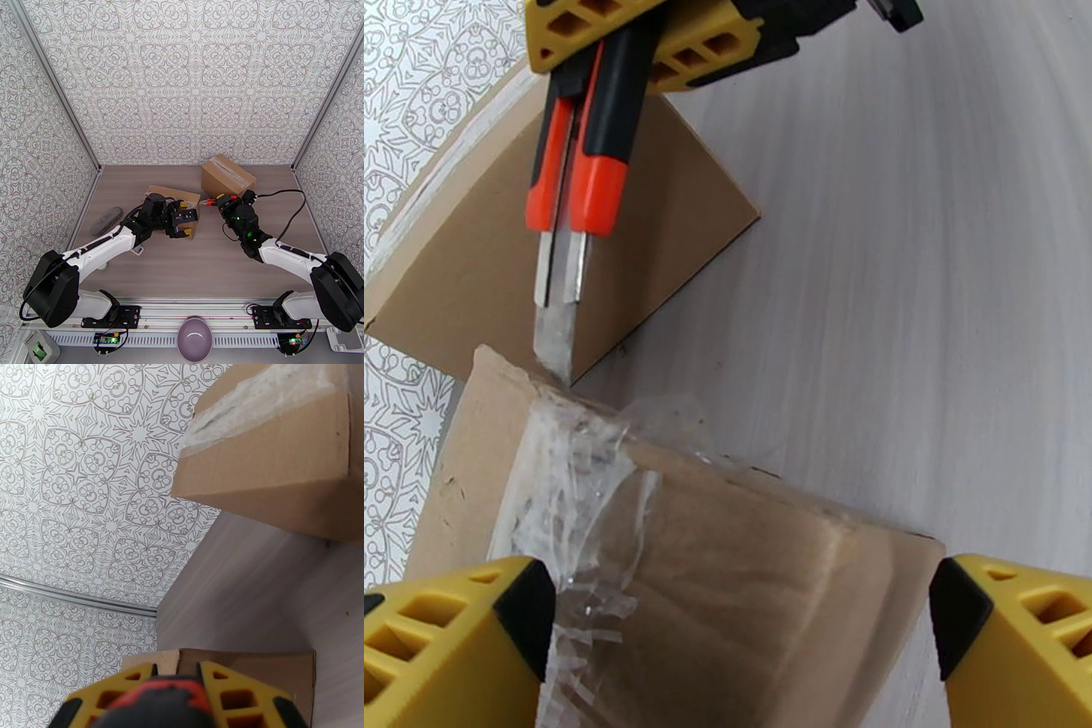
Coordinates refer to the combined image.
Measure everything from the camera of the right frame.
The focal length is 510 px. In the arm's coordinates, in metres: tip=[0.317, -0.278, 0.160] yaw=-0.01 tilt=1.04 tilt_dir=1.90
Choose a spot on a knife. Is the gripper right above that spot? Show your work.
Knife: pixel (600, 179)
Going straight down, the gripper lands at: (899, 580)
Error right in the image ≈ -0.025 m
Error up in the image ≈ 0.093 m
Image right, in the arm's axes = (cos(yaw), sin(yaw)) = (cos(-0.01), sin(-0.01)) = (1.000, -0.010)
Image up, in the arm's axes = (-sin(yaw), cos(yaw)) = (0.010, 1.000)
Move = error right × image right + error up × image up = -0.025 × (1.000, -0.010) + 0.093 × (0.010, 1.000) = (-0.024, 0.093) m
Target = tip + move = (0.317, -0.278) + (-0.024, 0.093) = (0.293, -0.185) m
Distance to move = √((-0.024)² + 0.093²) = 0.096 m
Lined up (within 0.02 m)? 0.096 ≥ 0.02, so no
